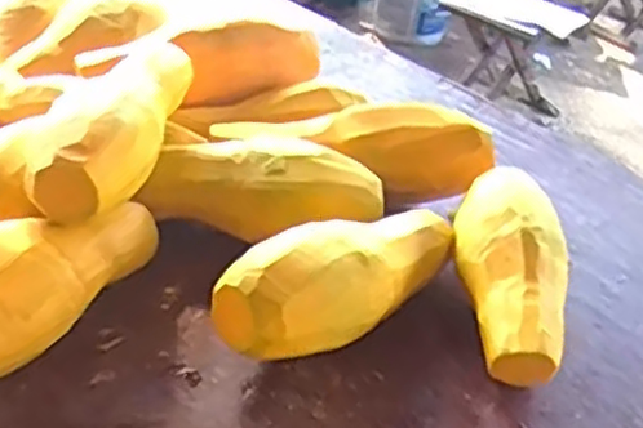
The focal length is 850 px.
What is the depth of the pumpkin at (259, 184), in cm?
102.2
